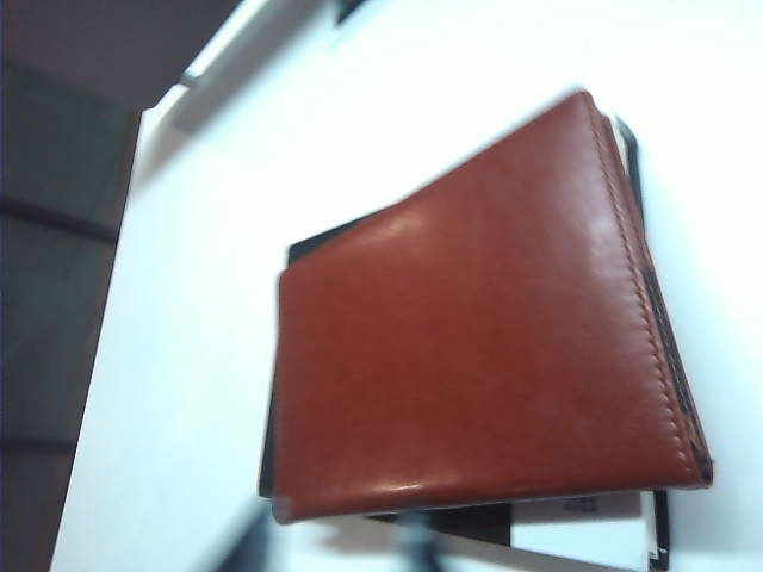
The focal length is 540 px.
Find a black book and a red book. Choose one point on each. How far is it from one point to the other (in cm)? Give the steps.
Black book: pixel (471, 523), depth ≈ 23.1 cm
Red book: pixel (476, 358), depth ≈ 22.1 cm
Difference in the image plane ≈ 7.1 cm
Depth difference = 23.1 - 22.1 = 1.0 cm
Distance = √(difference in the image plane² + depth difference²) = √(7.1² + 1.0²) = 7.2 cm
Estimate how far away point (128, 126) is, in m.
2.903
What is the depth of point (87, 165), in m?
2.762
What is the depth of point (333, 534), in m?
0.323
